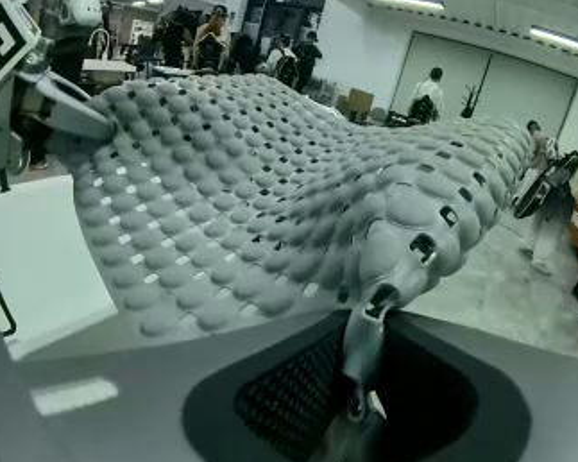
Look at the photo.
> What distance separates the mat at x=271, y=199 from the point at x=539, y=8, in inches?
147.1
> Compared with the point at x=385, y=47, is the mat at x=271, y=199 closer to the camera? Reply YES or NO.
YES.
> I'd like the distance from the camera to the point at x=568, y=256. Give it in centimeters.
212.9
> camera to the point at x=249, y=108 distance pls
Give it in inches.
10.8
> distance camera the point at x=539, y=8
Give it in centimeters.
140.5
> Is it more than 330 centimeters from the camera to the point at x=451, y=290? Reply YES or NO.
NO.
